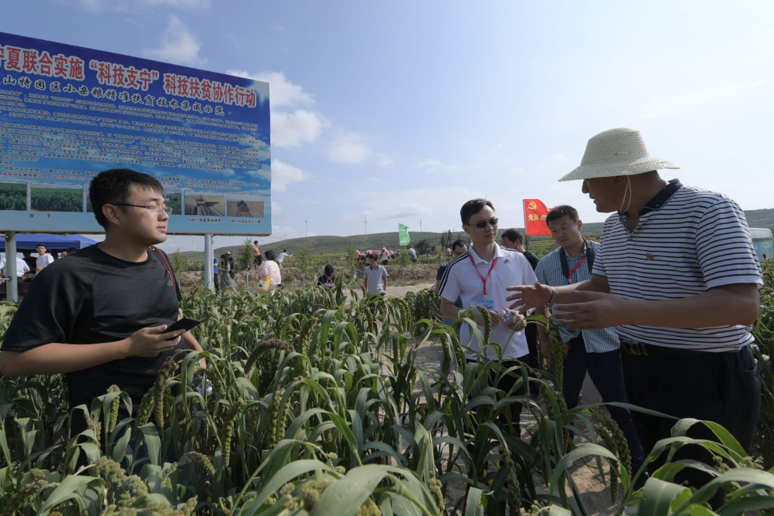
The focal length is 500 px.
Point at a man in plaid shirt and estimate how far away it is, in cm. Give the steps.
Location: (584, 342)
Edge pixels: (551, 209), (630, 472)
Apparent size = √((630 - 551)² + (472 - 209)²) = 275 px
Physical size ≈ 133.9 cm
Depth = focal length × physical size / apparent size = 500 × 133.9 / 275 = 243.5 cm
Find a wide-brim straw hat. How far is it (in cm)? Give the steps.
Location: (616, 155)
Edge pixels: (560, 178), (678, 166)
Apparent size = √((678 - 560)² + (178 - 166)²) = 119 px
Physical size ≈ 36.8 cm
Depth = focal length × physical size / apparent size = 500 × 36.8 / 119 = 154.6 cm
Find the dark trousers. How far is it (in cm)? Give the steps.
Location: (694, 398)
Edge pixels: (626, 392), (759, 408)
Apparent size = √((759 - 626)² + (408 - 392)²) = 134 px
Physical size ≈ 37.3 cm
Depth = focal length × physical size / apparent size = 500 × 37.3 / 134 = 139.2 cm
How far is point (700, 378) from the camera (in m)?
1.389
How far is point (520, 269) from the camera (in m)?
2.345
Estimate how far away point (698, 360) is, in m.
1.398
